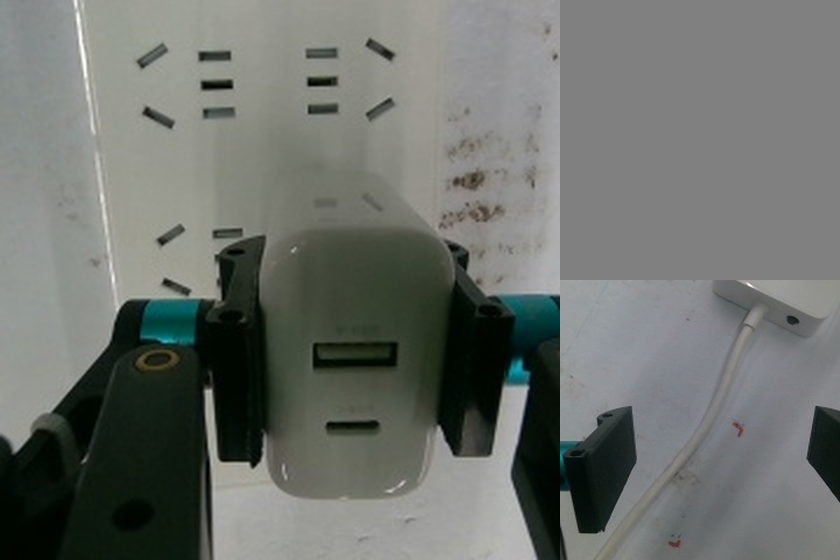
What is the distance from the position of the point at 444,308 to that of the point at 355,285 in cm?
1.6

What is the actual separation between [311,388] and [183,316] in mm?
26

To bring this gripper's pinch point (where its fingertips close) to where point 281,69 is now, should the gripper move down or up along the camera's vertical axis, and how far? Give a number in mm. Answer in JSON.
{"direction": "up", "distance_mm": 56}

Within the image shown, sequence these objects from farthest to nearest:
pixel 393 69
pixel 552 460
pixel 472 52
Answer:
pixel 472 52 → pixel 393 69 → pixel 552 460

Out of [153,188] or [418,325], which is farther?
[153,188]

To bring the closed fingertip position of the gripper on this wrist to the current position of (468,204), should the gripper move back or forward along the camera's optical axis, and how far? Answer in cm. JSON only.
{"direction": "forward", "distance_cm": 5.0}

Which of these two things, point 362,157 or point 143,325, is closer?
point 143,325

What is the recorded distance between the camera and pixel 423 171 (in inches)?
5.12

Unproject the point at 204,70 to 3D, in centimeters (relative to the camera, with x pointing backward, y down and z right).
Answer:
(-11.8, -4.9, -1.8)

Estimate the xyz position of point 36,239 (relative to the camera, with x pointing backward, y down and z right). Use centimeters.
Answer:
(-15.3, -1.2, -7.3)

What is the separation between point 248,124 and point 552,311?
3.08 inches

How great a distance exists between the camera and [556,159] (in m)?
0.161

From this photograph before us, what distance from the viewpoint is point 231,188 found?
127mm

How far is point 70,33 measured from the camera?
0.138m

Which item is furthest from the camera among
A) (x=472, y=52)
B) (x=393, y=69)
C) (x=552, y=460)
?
(x=472, y=52)

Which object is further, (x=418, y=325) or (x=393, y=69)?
(x=393, y=69)

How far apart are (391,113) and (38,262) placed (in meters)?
0.111

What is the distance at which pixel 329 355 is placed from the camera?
8.7cm

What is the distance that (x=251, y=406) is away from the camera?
0.084 meters

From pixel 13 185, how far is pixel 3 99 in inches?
0.94

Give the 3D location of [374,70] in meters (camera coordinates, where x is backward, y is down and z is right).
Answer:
(-0.122, -0.051, 0.023)

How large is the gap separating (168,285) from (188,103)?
1.78 inches

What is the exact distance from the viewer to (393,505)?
19.2 centimetres

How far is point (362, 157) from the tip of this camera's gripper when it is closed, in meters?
0.042

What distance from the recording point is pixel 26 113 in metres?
0.143

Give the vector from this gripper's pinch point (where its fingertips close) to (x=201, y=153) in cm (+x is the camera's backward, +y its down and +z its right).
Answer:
(-1.1, -3.7, -3.0)

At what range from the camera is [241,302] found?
0.085 meters
